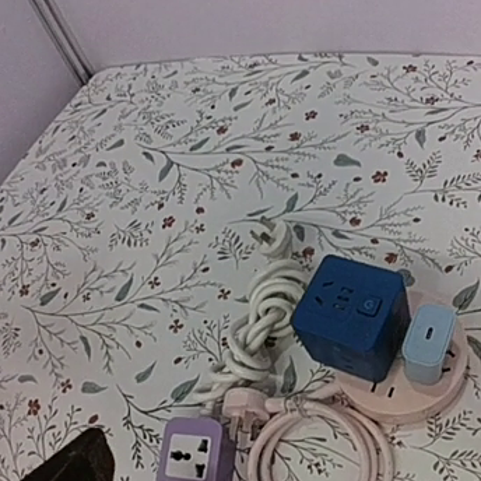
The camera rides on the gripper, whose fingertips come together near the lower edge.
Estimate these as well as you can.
how far is the purple power strip away from the gripper tips
In meters, please.
0.26 meters in a straight line.
